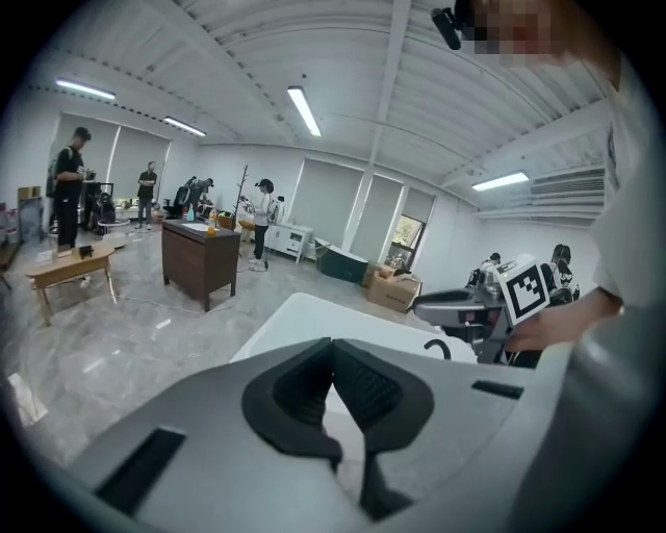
I want to know how far the white table seen at <302, 318> is from the camera. Answer: roughly 1.11 meters
Estimate the distance from the camera to pixel <240, 279>. Answer: roughly 2.18 meters
If you measured straight from pixel <374, 338> to the white table seen at <302, 318> with a ruler, what would you get? Answer: roughly 0.55 meters
Identify whichever of pixel <288, 248> and pixel <257, 307> lies farther from the camera. Answer: pixel <288, 248>
what is distance of pixel <339, 185> to the camera Answer: roughly 3.81 meters
Depth of pixel <427, 276> from the viewer? Answer: roughly 3.83 meters
